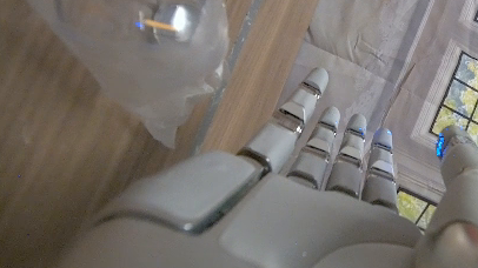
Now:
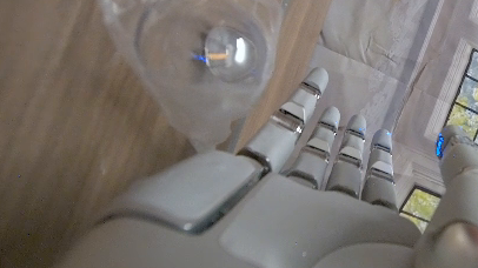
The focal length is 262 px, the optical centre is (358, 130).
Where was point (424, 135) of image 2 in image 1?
[410, 137]
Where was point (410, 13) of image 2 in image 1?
[399, 13]
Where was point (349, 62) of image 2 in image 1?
[336, 60]
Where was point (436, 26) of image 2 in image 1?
[424, 27]
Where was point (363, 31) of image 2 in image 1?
[351, 28]
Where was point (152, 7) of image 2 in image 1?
out of view
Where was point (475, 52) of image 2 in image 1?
[463, 55]
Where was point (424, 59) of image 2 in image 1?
[412, 60]
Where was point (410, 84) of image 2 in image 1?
[397, 84]
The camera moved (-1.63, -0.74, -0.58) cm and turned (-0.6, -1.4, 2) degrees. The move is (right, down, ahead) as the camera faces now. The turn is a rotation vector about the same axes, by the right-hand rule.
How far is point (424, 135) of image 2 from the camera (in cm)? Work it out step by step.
In image 1: (410, 137)
Lens distortion: small
With the camera's turn undone = (410, 137) rotated by (0.6, 1.4, -2) degrees = (417, 132)
Disparity in x = 417 - 424 = -7 px, too small to triangulate
Depth ≈ 51.3 cm
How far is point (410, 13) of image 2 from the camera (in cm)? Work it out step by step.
In image 1: (399, 13)
Lens distortion: small, but non-square pixels can throw off triangulation
Depth ≈ 51.2 cm
